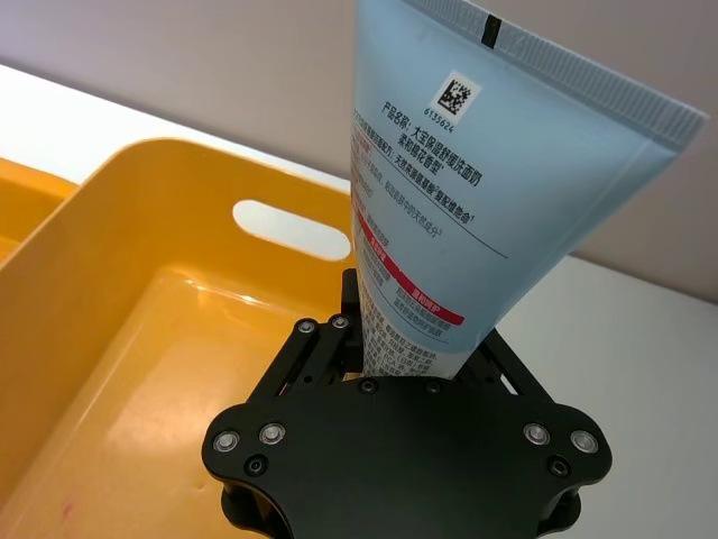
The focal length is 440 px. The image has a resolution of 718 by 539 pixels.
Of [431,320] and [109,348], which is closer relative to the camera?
[431,320]

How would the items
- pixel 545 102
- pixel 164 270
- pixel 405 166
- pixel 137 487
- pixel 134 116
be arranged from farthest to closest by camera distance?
pixel 134 116, pixel 164 270, pixel 137 487, pixel 405 166, pixel 545 102

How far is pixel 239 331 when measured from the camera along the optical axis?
30.3cm

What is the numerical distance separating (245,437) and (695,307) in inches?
18.16

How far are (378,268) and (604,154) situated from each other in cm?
5.9

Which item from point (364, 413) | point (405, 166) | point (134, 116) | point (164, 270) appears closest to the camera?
point (405, 166)

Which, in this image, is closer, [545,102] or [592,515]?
[545,102]

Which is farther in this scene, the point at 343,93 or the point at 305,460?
the point at 343,93

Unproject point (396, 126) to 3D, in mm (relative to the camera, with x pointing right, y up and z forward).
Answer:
(7, 29, 90)

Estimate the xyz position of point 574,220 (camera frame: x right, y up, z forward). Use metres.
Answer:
(0.037, 0.008, 0.075)

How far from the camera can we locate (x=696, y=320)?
0.424 m

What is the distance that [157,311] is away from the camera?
293 millimetres

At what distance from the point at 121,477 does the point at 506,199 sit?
0.841 ft

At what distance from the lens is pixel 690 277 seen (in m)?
0.392

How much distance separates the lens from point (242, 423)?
0.111 m

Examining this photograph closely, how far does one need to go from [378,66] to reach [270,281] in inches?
9.31

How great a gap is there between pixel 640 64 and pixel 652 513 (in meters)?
0.316

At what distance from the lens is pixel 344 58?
0.335m

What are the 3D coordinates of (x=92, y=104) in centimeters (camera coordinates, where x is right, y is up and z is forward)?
(-25.2, 15.2, 40.9)

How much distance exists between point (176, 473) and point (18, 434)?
79 millimetres

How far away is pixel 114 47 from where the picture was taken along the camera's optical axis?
0.377m

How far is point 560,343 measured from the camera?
1.309 ft

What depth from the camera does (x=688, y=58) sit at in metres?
0.279
